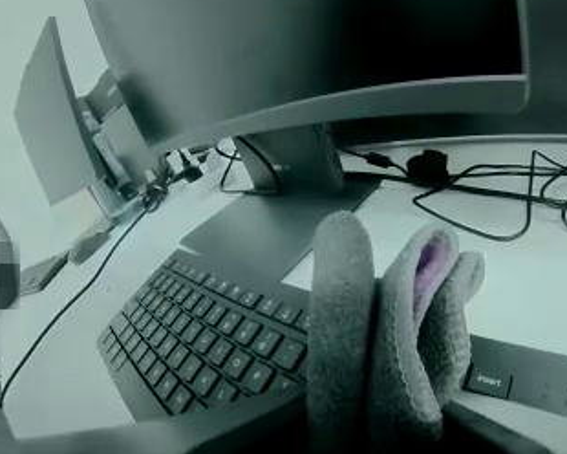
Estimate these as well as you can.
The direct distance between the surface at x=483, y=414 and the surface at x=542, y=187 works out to 0.234 m.
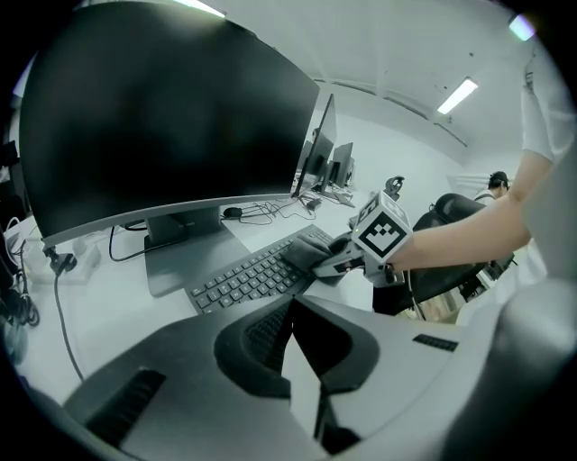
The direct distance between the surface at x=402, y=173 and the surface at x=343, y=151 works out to 2.752 m.
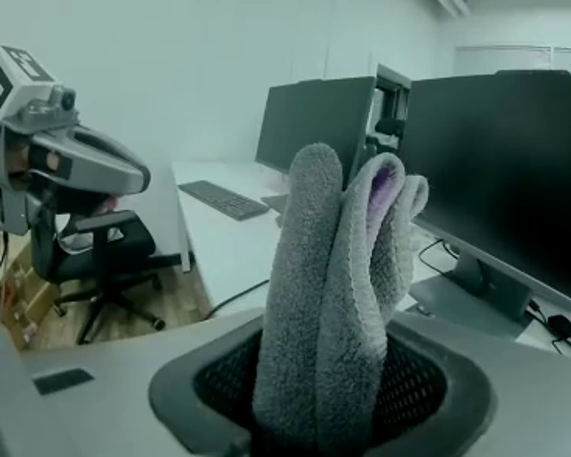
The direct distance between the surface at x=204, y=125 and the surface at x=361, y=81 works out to 1.201 m.
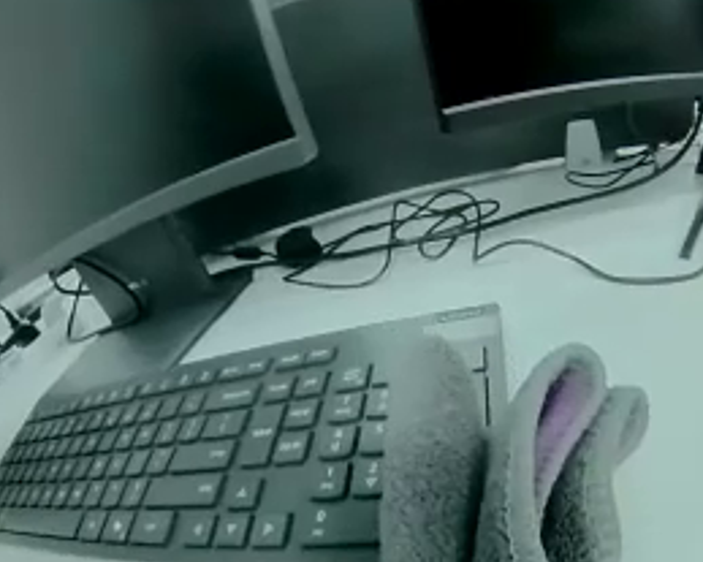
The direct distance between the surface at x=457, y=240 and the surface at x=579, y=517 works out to 0.317 m.
